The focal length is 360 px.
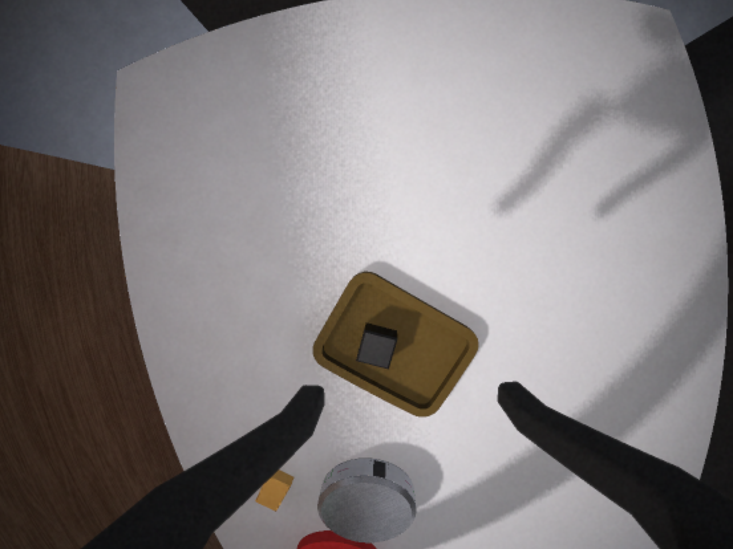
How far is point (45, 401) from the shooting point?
0.36m

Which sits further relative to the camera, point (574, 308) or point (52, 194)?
point (52, 194)

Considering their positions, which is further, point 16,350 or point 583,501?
point 16,350

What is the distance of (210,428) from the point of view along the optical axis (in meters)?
0.30

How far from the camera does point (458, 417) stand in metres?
0.28

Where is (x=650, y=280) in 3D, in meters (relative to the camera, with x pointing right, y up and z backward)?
(0.261, -0.008, -0.262)

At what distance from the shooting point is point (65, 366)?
1.362 feet

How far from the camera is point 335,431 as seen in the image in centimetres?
29.1

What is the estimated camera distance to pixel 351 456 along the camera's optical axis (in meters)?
0.29

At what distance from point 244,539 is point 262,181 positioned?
37.6 centimetres

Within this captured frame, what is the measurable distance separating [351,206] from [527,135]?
0.507 feet

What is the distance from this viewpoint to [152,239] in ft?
0.93

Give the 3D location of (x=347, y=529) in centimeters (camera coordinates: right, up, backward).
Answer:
(-2.0, -22.6, -26.5)

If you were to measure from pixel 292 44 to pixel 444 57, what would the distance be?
0.13m

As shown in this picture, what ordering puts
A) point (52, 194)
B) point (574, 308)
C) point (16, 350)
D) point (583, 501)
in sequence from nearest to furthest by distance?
point (574, 308)
point (583, 501)
point (16, 350)
point (52, 194)

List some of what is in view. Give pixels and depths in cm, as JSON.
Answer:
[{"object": "can", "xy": [367, 500], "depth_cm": 26.0}, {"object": "block", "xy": [377, 345], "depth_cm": 25.2}, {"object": "tray", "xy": [417, 353], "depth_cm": 27.6}]

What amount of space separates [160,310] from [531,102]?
0.37 meters

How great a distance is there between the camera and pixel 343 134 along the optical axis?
0.27 metres
